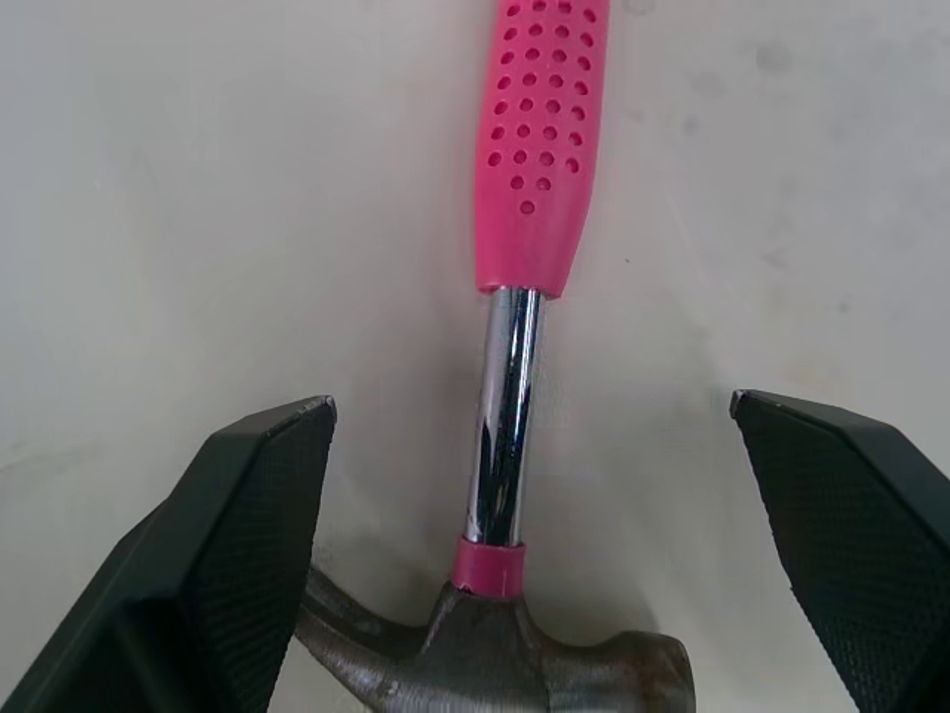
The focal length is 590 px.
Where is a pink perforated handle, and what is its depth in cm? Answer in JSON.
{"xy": [539, 134], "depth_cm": 10.2}
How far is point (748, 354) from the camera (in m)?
0.109
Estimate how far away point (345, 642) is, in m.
0.089
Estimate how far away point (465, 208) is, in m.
0.111
